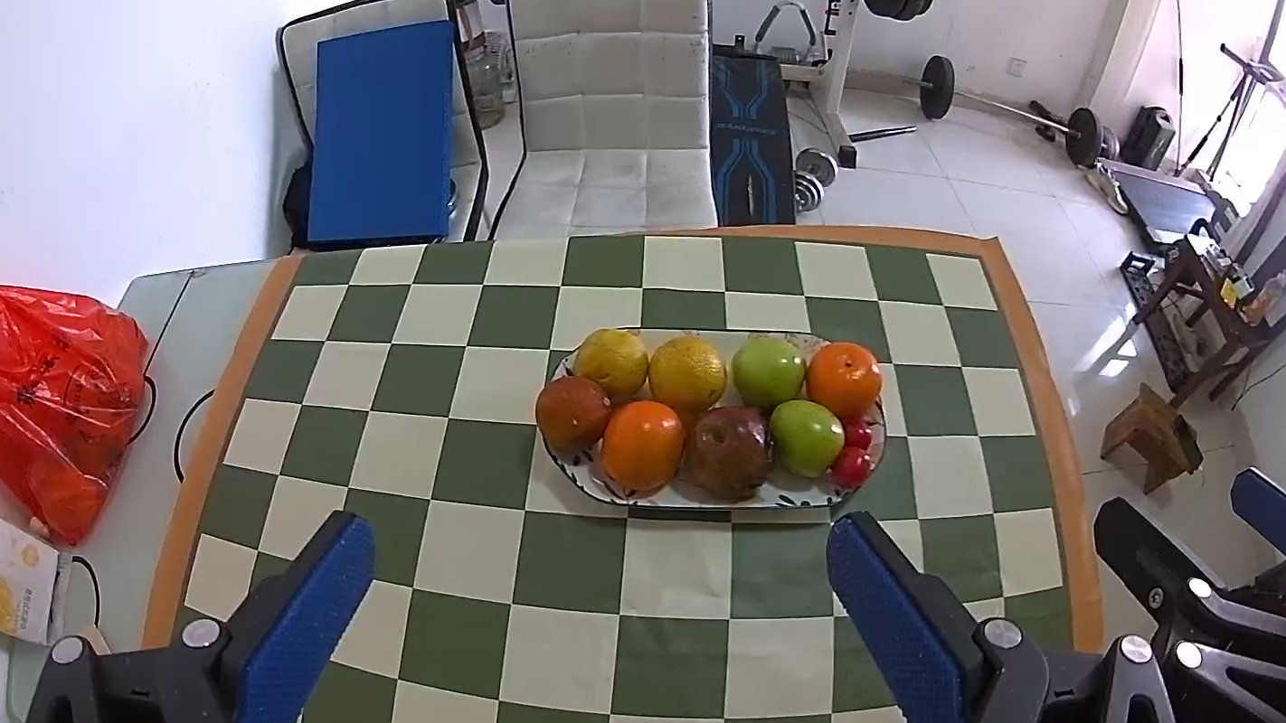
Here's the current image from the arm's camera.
- Compute the norm of the vector from the oval white plate at column 684, row 493 to the orange at column 843, row 379.
- 14.8 cm
- In the real world, how wide is the dark red fruit?
- 5.4 cm
- How far off is the brownish-red apple at column 730, row 449 from the green apple at column 767, row 369?
- 8.1 cm
- need width of the brownish-red apple at column 730, row 449
- 6.0 cm
- Give me the depth of the green apple at column 767, row 369.
- 41.0 cm
- Say how far the dark red fruit at column 573, row 413 is from the table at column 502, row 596.
- 14.8 cm
- What's the depth to the brownish-red apple at column 730, row 449?
- 36.3 cm
